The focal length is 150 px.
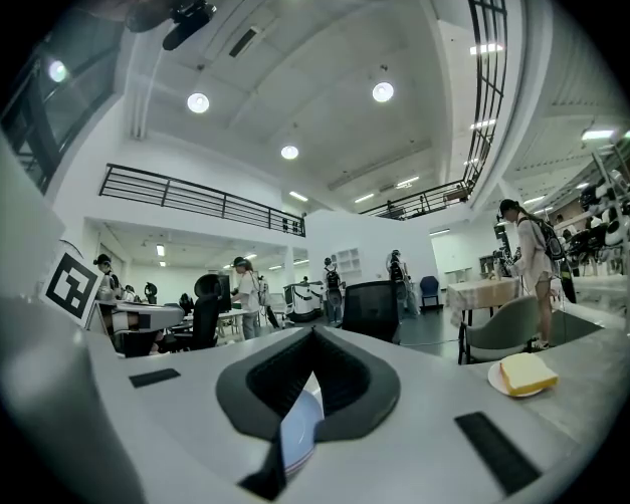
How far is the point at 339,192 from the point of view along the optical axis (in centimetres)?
758.7

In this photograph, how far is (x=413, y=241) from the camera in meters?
3.439

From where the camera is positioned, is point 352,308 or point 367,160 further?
point 367,160

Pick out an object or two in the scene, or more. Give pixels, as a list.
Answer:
- blue plate [298, 431]

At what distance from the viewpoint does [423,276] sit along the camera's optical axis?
10.421ft

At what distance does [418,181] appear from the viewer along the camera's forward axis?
6.415 m

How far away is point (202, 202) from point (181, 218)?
726 mm

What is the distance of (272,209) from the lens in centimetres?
467.8

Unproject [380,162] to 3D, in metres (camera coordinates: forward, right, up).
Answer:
(5.709, 2.806, 3.879)

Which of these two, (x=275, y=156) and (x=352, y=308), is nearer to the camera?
(x=352, y=308)

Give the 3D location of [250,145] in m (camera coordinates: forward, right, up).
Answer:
(4.176, -2.104, 3.516)

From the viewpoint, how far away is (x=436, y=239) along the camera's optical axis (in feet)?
15.107

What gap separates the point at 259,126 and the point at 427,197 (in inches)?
239.51

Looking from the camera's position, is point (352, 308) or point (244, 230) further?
point (244, 230)

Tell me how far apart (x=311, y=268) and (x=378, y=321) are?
3.843 m

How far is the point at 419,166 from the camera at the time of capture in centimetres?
578.2

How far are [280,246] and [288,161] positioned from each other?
3.485 m

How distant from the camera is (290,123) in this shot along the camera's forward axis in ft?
12.707
